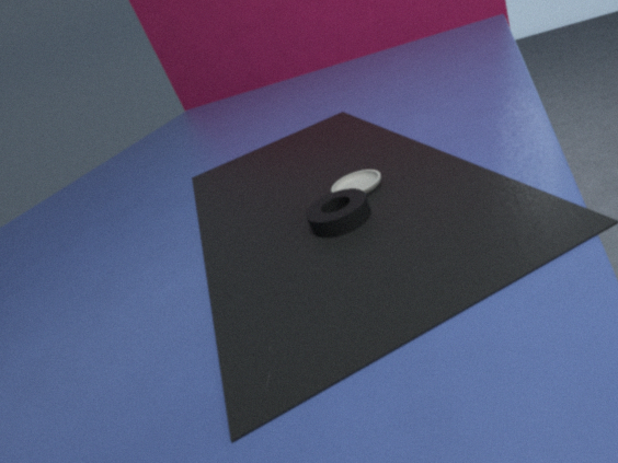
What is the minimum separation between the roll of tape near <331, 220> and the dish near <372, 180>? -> 0.5 centimetres
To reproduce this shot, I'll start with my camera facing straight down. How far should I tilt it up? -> 64 degrees
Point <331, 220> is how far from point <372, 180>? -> 11.3 centimetres
